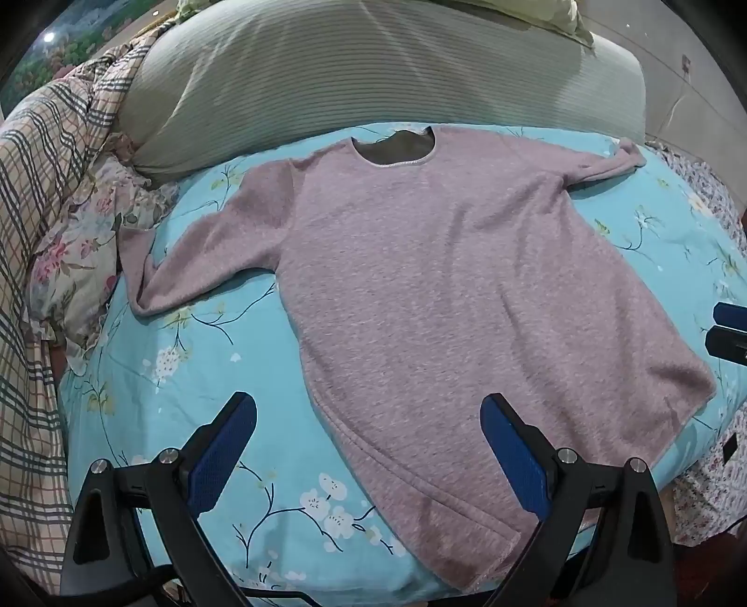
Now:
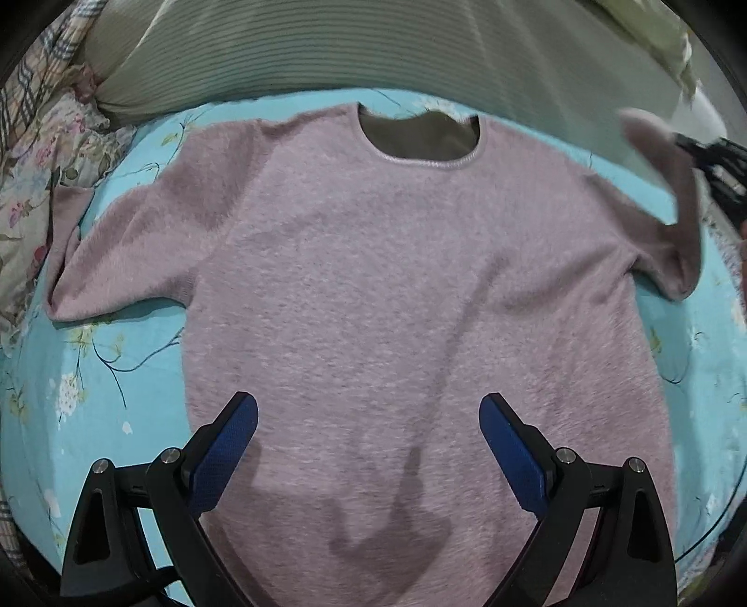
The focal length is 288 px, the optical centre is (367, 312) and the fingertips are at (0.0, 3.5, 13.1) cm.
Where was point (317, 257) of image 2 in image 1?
[356, 226]
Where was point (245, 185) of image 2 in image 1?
[294, 198]
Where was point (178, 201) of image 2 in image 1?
[248, 215]
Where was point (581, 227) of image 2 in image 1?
[519, 173]
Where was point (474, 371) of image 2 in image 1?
[467, 260]
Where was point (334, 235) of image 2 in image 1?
[362, 213]
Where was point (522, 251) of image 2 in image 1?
[480, 196]
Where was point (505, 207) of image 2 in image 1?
[462, 176]
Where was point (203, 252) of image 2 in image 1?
[279, 238]
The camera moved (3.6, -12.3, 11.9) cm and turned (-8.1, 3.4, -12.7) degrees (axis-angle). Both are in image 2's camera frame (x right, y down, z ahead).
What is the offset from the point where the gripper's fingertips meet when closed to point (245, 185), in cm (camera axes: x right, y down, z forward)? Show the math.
Same point in image 1: (294, 198)
Lens distortion: too large to triangulate
Estimated depth ≈ 24.8 cm
Right of the camera ≈ -12.2 cm
Down from the camera ≈ -12.6 cm
From the fingertips = (right, down, depth) − fingertips = (-12.2, -12.6, 24.8) − (0.0, 3.5, 13.1) = (-12.2, -16.1, 11.7) cm
Would the fingertips close on that exact spot? no
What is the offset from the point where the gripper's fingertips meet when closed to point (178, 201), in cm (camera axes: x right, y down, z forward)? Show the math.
Same point in image 1: (248, 215)
Lens distortion: too large to triangulate
Estimated depth ≈ 23.3 cm
Right of the camera ≈ -19.4 cm
Down from the camera ≈ -11.4 cm
From the fingertips = (right, down, depth) − fingertips = (-19.4, -11.4, 23.3) − (0.0, 3.5, 13.1) = (-19.4, -14.9, 10.2) cm
Would the fingertips close on that exact spot? no
